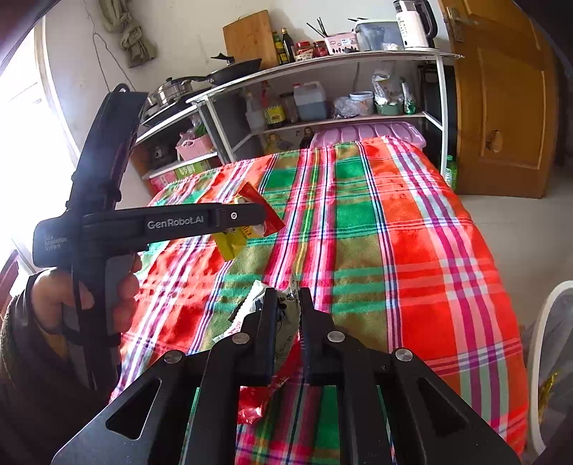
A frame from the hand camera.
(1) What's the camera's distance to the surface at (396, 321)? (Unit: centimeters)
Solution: 13.7 centimeters.
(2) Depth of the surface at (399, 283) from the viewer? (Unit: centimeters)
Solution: 15.7 centimeters.
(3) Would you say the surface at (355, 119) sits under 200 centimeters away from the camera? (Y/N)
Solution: Y.
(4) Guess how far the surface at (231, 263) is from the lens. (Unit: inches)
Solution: 9.2 inches.
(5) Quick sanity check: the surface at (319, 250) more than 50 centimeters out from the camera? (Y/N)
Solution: N.
